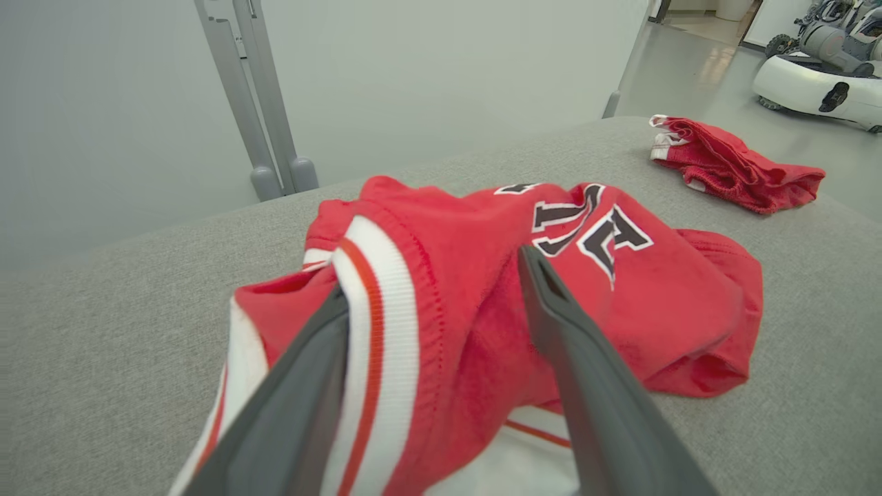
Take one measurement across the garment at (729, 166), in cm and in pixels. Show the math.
True size ~ 6.1 cm
Endpoints: (718, 196), (740, 139)
Apparent size = sqrt((740 - 718)**2 + (196 - 139)**2) = 61 px
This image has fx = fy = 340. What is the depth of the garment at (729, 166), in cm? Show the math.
Distance from the camera = focal length * true size / apparent size = 340 * 6.1 / 61 = 34.0 cm
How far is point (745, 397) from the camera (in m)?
0.20
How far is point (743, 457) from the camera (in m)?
0.17
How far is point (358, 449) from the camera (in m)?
0.07
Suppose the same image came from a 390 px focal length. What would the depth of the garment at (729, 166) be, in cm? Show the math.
Distance from the camera = focal length * true size / apparent size = 390 * 6.1 / 61 = 39.0 cm
